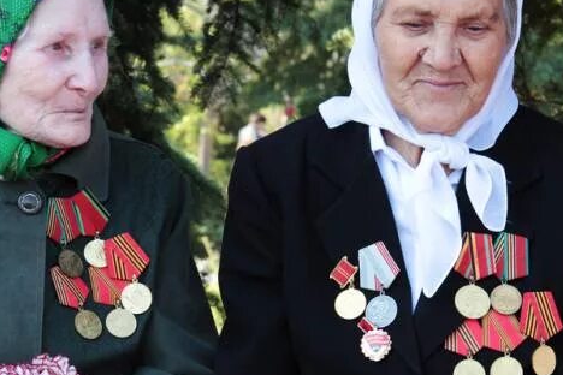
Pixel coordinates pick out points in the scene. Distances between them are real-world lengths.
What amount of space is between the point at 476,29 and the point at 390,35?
0.21 metres

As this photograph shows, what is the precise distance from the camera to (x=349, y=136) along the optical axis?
3.37 meters

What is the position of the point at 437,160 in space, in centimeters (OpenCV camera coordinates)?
(37, -6, 319)

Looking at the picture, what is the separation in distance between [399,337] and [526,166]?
0.53m

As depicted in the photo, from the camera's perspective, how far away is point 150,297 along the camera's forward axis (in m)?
3.37

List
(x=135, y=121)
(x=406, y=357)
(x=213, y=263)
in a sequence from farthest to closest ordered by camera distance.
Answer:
(x=213, y=263), (x=135, y=121), (x=406, y=357)

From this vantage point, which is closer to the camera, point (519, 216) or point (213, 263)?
point (519, 216)

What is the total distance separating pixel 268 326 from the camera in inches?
128

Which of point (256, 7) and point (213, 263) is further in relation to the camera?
point (213, 263)

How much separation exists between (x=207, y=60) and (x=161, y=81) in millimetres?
193

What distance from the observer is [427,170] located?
3178mm

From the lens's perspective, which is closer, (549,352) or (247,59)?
(549,352)

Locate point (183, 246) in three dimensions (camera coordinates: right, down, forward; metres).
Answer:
(-0.26, 0.16, 3.51)

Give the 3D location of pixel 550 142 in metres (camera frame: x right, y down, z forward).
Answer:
(0.67, -0.11, 3.31)

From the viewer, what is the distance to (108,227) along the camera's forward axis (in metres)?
3.40

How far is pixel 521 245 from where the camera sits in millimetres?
3185

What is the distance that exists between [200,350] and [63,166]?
59 cm

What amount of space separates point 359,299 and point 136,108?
1812 mm

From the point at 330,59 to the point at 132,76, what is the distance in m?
6.59

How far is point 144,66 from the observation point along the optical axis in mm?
4815

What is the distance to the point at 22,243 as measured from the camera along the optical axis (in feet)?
10.7

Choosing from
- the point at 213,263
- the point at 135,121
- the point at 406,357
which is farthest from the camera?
the point at 213,263

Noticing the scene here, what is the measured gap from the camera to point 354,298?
319 cm
